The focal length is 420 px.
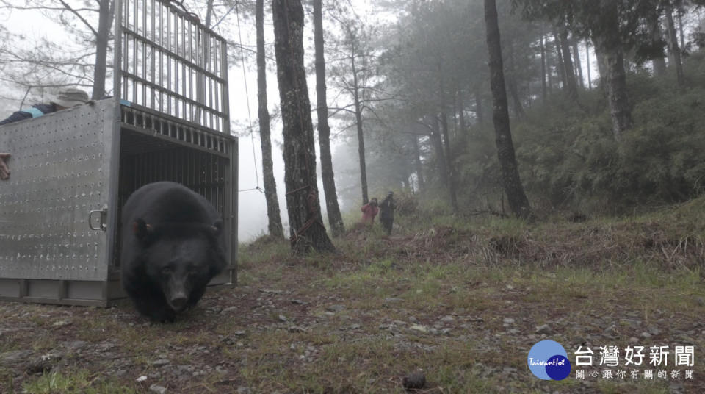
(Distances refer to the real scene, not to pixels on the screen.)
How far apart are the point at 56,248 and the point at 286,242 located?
5.26 metres

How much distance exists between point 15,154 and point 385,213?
9371 millimetres

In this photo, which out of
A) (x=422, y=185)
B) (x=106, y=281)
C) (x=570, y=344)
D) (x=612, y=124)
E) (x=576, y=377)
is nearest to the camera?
(x=576, y=377)

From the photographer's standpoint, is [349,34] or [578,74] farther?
[578,74]

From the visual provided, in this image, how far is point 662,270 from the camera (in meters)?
5.52

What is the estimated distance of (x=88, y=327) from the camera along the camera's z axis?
3.41 meters

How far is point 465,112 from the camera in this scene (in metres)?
27.1

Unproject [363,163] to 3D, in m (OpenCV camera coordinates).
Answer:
(0.45, -1.33, 16.92)

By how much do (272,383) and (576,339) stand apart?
2095mm

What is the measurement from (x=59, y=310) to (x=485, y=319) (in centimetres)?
397

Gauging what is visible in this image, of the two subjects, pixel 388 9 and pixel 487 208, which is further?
pixel 388 9

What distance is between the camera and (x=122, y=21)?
4.36m

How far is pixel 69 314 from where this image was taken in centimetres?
387

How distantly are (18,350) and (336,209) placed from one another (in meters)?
9.68

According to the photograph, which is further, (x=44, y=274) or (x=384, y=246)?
(x=384, y=246)

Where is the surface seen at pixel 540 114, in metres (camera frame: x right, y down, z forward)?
(7.76, -3.40, 17.48)

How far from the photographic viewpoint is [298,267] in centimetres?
628

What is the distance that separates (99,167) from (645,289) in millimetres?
5725

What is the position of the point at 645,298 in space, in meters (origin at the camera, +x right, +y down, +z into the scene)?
(2.82, 0.98, 4.08)

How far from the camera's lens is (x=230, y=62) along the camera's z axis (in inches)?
611

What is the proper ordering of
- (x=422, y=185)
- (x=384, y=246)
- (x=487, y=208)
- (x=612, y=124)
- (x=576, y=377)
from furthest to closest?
(x=422, y=185)
(x=487, y=208)
(x=612, y=124)
(x=384, y=246)
(x=576, y=377)

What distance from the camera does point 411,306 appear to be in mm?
4020

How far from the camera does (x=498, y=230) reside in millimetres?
7887
